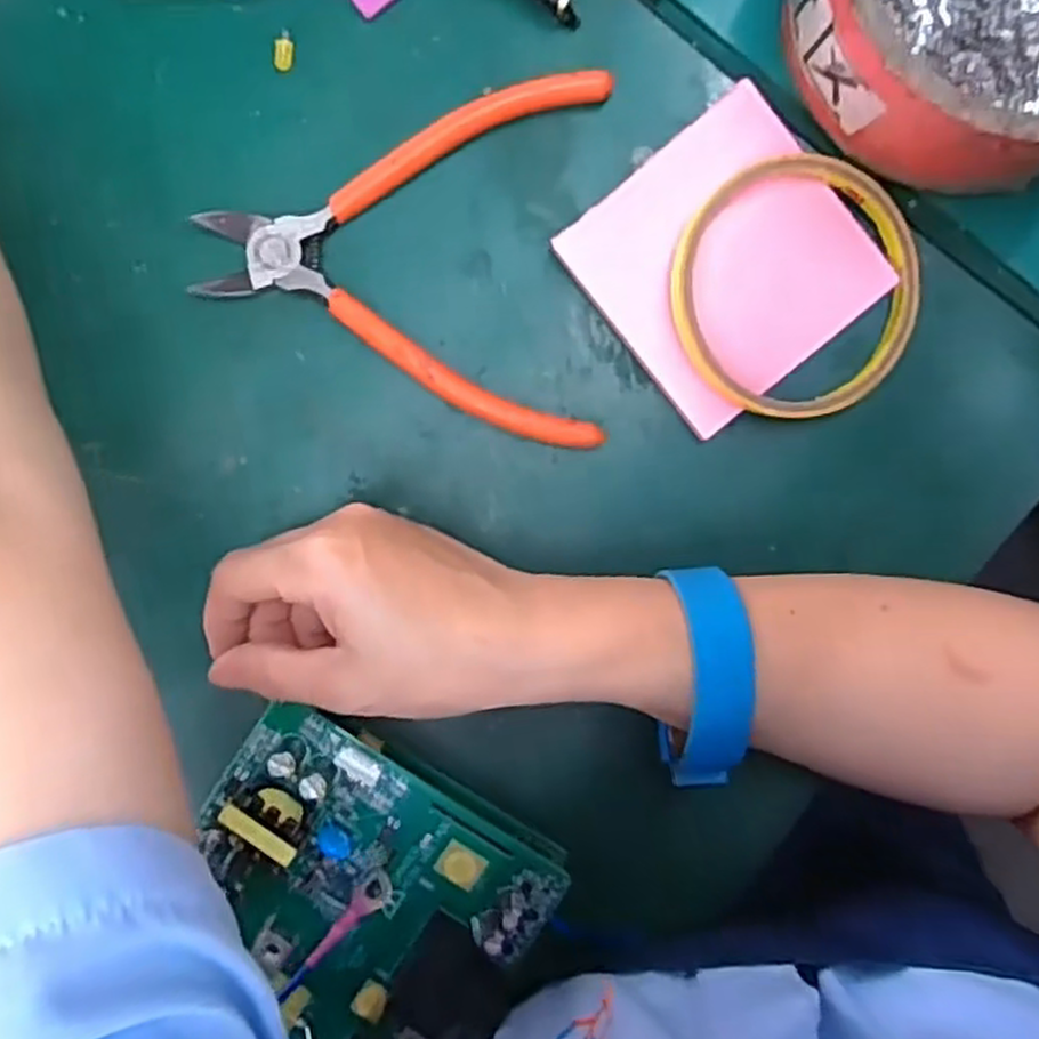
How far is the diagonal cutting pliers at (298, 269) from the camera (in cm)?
30.9
